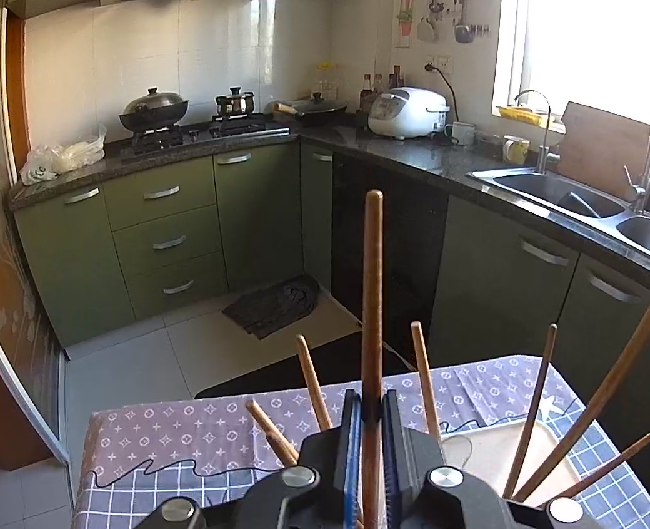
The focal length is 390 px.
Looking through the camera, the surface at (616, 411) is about 630 millimeters away.
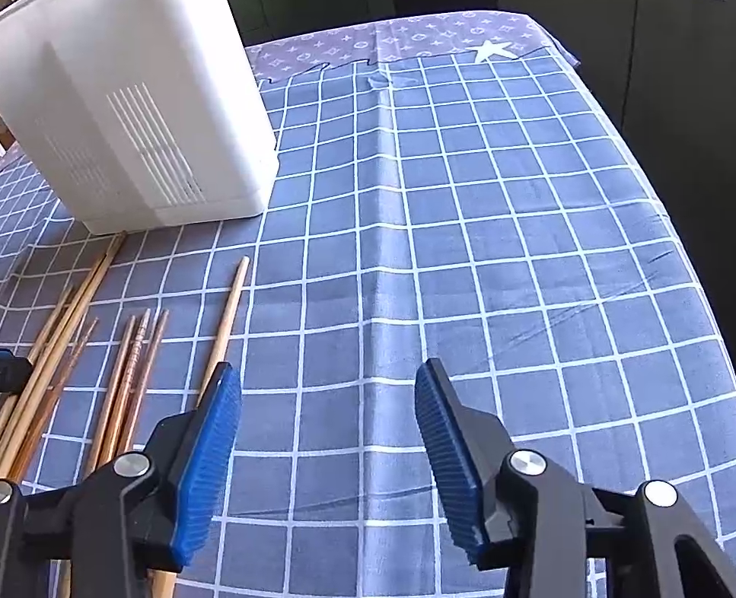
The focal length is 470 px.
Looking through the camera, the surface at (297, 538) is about 150 millimeters away.
